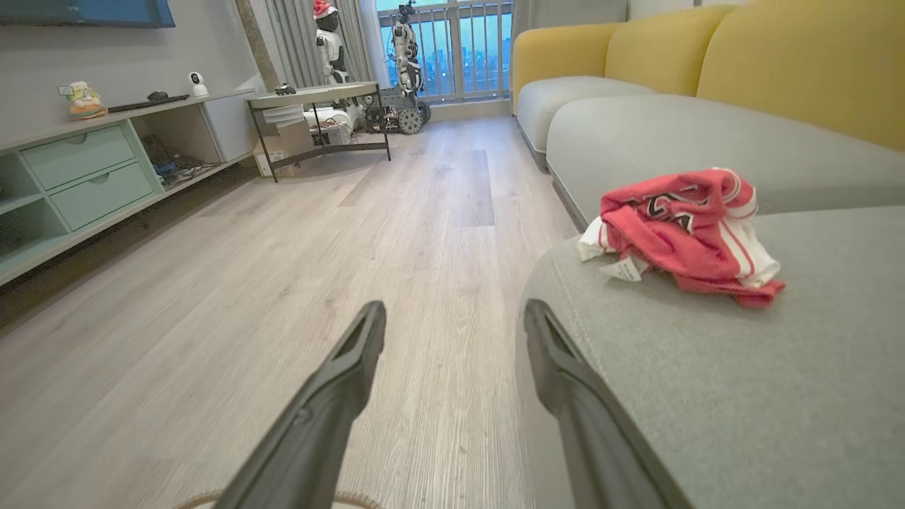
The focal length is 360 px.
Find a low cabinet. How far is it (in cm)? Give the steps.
Location: (85, 170)
Edge pixels: (91, 119), (138, 210)
Size in the image = sqrt((138 - 91)^2 + (210 - 119)^2) = 102 px
Physical size ≈ 36.5 cm
Distance = focal length * physical size / size in the image = 360 * 36.5 / 102 = 128.8 cm
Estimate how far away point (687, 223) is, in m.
0.313
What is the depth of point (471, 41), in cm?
345.2
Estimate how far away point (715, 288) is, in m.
0.305
